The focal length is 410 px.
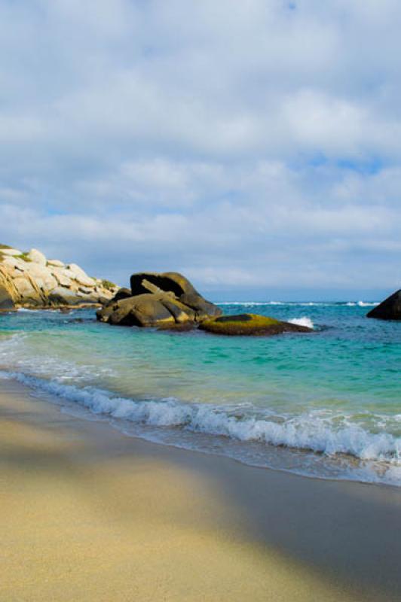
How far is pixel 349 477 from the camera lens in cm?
400

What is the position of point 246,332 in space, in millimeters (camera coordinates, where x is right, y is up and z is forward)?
(2076, -1435, 18547)

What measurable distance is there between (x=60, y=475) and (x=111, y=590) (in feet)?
6.07

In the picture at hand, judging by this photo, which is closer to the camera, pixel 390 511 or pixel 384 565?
pixel 384 565

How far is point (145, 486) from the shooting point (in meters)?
3.64

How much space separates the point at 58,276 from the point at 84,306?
10.7 metres

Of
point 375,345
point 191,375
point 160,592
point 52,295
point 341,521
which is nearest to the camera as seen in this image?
point 160,592

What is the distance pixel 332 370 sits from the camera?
9.95 metres

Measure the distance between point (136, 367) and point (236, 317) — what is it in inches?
403

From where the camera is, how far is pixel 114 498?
336 centimetres

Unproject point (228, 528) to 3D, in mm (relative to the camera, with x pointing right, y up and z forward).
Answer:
(194, -1607, 2918)

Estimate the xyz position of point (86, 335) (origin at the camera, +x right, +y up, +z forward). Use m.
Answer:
(-5.28, -1.62, 19.16)

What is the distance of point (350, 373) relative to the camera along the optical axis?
31.1ft

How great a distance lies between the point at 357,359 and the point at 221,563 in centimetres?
1019

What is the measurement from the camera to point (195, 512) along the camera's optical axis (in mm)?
3180

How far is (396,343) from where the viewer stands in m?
15.1

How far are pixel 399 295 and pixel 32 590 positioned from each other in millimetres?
29013

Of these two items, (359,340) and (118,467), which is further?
(359,340)

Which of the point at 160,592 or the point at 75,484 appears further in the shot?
the point at 75,484

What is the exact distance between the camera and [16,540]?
260cm

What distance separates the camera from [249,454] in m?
4.74

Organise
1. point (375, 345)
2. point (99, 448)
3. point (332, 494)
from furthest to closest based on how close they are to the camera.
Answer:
point (375, 345) → point (99, 448) → point (332, 494)

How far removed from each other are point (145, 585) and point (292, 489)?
1.83 meters
